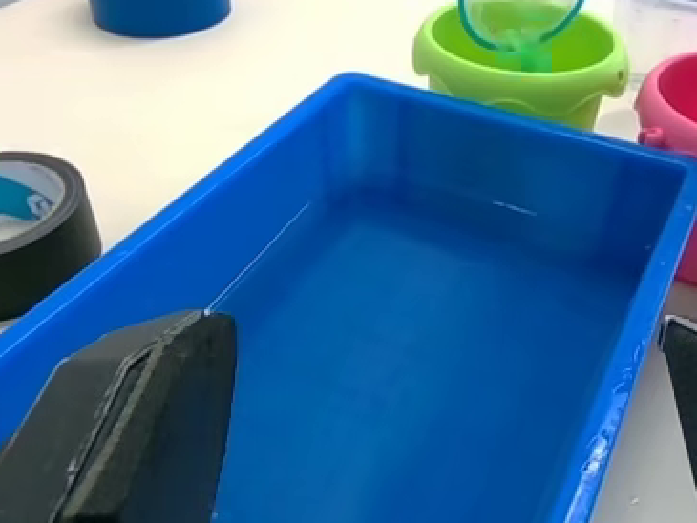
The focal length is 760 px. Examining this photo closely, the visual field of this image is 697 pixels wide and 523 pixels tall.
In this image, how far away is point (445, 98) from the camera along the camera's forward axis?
0.351 m

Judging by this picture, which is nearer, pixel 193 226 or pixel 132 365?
pixel 132 365

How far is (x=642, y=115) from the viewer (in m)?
0.332

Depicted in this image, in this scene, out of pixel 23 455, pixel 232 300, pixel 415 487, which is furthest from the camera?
pixel 232 300

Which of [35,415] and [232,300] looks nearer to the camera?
[35,415]

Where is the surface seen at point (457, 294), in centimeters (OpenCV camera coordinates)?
(5.0, 1.5, 34.0)

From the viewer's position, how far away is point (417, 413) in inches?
11.19

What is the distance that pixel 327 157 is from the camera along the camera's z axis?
1.234 ft

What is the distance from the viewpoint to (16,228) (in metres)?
0.377

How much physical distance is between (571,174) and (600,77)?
0.063 metres

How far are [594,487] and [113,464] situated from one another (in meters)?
0.159

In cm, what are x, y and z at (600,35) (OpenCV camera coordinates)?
(13.3, -12.0, 39.0)

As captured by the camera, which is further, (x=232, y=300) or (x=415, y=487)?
(x=232, y=300)

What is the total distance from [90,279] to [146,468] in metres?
0.218

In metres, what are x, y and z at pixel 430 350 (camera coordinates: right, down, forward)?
(0.034, 0.038, 0.313)

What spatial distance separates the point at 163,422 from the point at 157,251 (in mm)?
231

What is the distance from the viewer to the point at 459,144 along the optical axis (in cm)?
35.2

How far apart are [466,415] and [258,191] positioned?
13.5cm

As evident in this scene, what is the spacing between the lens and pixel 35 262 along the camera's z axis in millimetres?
322

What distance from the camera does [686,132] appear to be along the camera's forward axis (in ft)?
1.009

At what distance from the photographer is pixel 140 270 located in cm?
28.8

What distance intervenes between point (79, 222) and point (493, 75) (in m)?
0.199

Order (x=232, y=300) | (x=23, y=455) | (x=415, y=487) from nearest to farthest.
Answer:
(x=23, y=455) < (x=415, y=487) < (x=232, y=300)
